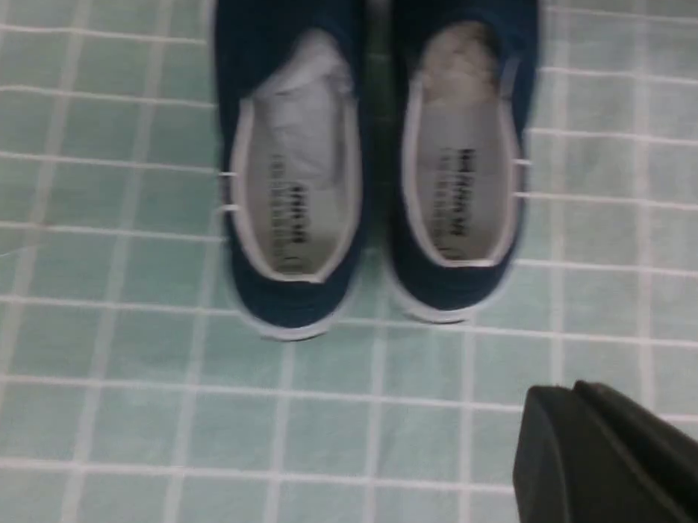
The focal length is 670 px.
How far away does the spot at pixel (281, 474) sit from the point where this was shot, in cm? About 33.2 cm
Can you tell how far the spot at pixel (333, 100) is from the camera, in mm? About 338 mm
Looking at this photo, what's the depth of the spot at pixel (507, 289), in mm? About 372 mm
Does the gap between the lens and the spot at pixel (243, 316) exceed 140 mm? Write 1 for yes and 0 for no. 1
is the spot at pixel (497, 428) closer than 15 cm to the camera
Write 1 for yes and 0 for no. 0
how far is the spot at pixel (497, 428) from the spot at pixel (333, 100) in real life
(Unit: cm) About 18.6 cm
